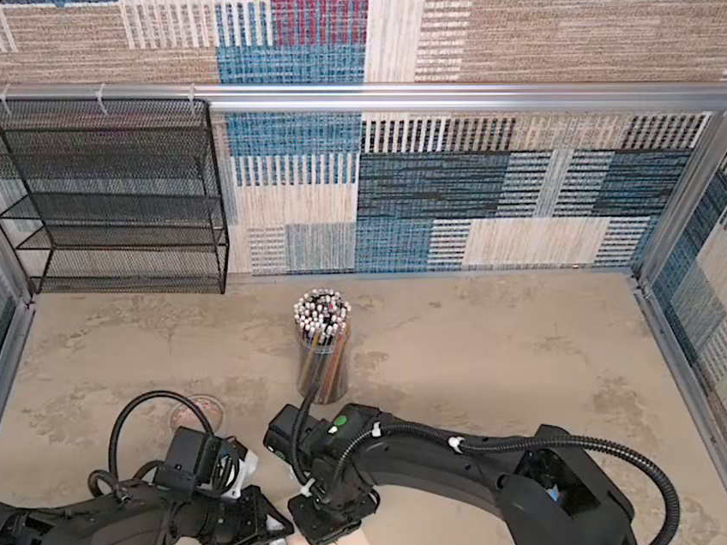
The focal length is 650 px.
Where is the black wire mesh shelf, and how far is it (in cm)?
(90, 195), 111.4 cm
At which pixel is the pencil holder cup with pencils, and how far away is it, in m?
(321, 314), 0.922 m
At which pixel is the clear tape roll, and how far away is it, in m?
(194, 418), 0.883 m
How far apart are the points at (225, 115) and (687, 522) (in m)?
0.906
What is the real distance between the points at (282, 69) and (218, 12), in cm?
12.0
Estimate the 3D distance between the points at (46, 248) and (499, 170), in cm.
80.1
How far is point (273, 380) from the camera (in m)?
1.086
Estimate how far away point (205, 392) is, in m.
1.065
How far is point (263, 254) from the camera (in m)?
1.227
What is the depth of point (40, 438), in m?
1.023
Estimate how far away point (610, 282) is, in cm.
122.4
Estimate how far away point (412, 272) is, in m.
1.256
